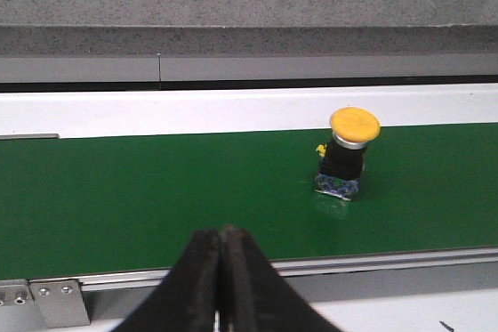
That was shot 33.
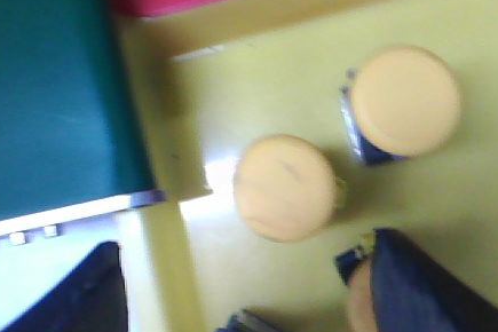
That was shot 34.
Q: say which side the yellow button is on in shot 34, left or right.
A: Right.
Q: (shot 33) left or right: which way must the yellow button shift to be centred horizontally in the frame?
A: Left.
